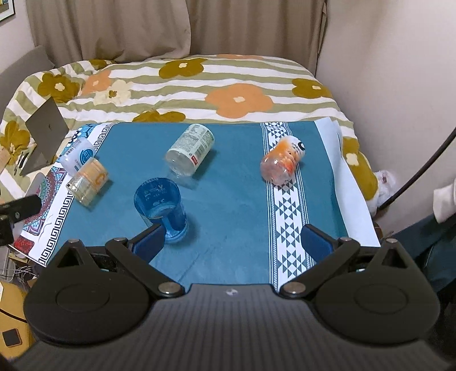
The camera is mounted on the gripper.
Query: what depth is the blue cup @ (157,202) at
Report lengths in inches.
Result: 12.1in.
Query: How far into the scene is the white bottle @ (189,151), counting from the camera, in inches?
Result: 14.0in.
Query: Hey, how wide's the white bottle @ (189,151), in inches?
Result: 2.3in.
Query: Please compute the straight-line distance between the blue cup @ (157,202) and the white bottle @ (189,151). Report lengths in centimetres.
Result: 10.4cm.
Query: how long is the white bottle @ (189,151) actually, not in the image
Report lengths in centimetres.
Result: 10.2cm.
